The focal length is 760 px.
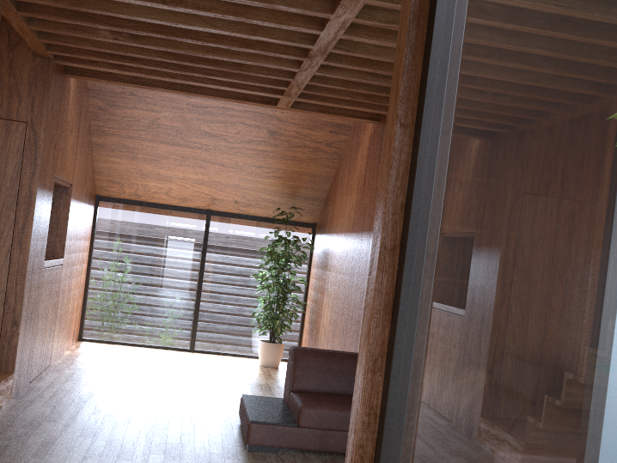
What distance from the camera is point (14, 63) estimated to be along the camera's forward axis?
16.7 feet

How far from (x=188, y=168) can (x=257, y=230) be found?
1.14 metres

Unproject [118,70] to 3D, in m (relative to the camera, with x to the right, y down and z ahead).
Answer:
(-1.30, -1.10, 5.23)

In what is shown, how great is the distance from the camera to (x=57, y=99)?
542 centimetres

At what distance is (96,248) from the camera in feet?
26.6

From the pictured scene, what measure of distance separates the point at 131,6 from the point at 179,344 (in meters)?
4.96

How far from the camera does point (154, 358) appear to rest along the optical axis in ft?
24.5

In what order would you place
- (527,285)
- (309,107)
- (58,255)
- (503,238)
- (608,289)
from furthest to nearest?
(58,255) → (309,107) → (503,238) → (527,285) → (608,289)

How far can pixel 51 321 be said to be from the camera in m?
6.29

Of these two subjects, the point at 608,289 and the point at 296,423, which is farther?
the point at 296,423

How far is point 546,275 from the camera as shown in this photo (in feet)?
4.11

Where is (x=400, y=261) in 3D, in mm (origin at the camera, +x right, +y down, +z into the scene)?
(247, 81, 2035)

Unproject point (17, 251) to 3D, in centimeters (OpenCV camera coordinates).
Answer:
(-194, 13, 509)

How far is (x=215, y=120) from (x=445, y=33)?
205 inches

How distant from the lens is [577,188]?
119 centimetres

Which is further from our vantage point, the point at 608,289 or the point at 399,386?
the point at 399,386

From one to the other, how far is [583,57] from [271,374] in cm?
640

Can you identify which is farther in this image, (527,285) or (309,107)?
(309,107)

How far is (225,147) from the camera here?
24.1 feet

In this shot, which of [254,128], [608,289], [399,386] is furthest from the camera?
[254,128]

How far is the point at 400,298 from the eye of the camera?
1998 mm

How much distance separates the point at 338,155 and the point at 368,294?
537 centimetres

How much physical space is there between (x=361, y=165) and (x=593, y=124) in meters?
5.28
